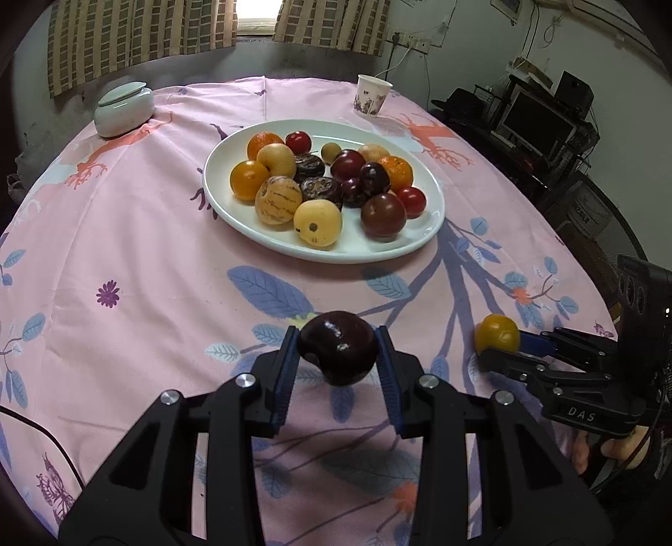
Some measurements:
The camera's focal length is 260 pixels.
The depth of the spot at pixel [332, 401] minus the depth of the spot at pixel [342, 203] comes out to -9 cm.
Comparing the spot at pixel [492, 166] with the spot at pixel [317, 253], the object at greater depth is the spot at pixel [492, 166].
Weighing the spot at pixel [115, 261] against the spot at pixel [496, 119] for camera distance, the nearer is the spot at pixel [115, 261].
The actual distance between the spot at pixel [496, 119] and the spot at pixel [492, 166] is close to 123 cm.
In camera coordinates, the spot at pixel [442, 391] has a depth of 7 cm.
